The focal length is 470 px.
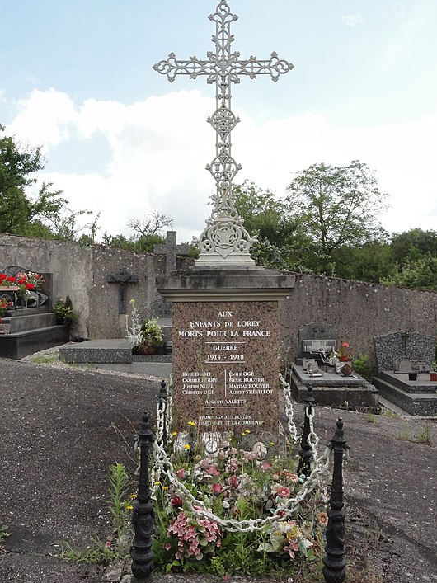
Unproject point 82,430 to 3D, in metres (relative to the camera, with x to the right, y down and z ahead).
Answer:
(-1.47, 1.50, 5.08)

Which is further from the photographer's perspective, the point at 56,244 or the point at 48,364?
the point at 56,244

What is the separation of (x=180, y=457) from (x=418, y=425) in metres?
5.07

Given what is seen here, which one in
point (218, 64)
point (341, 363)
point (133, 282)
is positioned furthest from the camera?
point (133, 282)

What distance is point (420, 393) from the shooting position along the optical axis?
901 centimetres

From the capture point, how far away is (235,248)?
14.7ft

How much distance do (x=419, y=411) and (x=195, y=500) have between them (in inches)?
278

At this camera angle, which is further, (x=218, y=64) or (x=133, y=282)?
(x=133, y=282)

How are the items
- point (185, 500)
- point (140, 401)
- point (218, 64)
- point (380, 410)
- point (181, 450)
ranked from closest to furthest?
1. point (185, 500)
2. point (181, 450)
3. point (218, 64)
4. point (140, 401)
5. point (380, 410)

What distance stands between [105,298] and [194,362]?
331 inches

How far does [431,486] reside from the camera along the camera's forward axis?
14.4ft

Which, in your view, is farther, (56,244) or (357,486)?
(56,244)

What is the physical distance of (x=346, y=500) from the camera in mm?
3842

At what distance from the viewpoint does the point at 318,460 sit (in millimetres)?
2938

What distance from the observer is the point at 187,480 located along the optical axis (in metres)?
3.32

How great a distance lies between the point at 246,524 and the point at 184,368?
5.67 feet

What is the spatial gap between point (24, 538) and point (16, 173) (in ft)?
73.5

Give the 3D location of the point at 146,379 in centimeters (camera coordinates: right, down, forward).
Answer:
(-125, 153, 813)

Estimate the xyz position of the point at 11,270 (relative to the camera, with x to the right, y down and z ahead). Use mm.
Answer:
(-5353, -533, 12219)

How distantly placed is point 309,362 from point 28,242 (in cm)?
827

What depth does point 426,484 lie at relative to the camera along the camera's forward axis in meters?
4.44

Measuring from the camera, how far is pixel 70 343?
1133cm

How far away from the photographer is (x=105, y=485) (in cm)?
388
